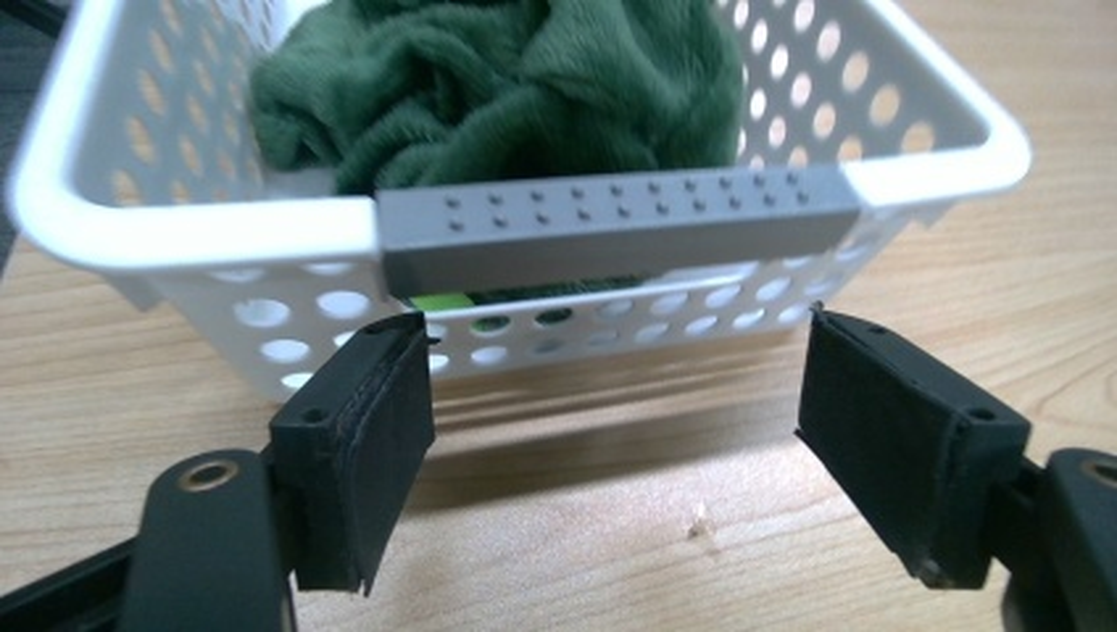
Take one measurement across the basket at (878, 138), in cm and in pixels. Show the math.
Physical size ≈ 14.8 cm
Edge pixels: (11, 200), (954, 200)
Apparent size = 954 - 11 = 943 px
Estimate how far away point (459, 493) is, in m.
0.137
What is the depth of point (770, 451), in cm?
15.2
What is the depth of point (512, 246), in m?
0.085
